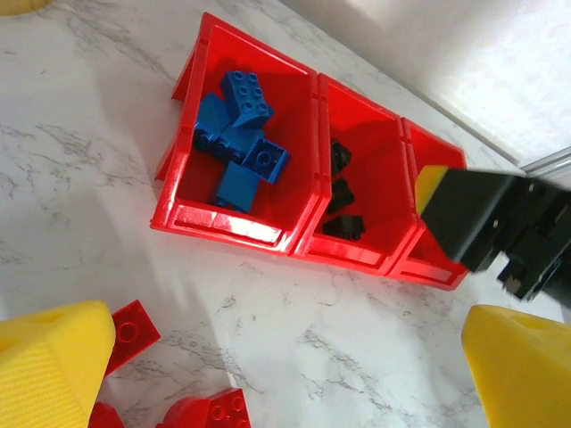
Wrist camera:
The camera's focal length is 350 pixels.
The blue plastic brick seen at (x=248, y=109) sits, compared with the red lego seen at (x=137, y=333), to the right in the photo.
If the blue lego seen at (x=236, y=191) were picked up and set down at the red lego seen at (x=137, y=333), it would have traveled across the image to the left.
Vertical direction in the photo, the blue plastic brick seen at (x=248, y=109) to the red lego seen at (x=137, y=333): down.
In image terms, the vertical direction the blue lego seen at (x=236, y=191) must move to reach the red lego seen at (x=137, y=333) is down.
